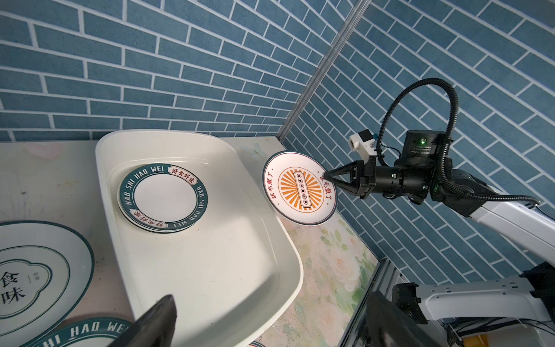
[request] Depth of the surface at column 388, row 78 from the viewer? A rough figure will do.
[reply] roughly 0.71 meters
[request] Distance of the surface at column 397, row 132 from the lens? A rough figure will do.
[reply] roughly 0.72 meters
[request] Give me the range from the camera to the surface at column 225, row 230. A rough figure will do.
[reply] roughly 0.51 meters
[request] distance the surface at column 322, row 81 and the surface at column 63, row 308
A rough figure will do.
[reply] roughly 1.00 meters
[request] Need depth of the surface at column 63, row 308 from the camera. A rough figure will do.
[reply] roughly 0.29 meters
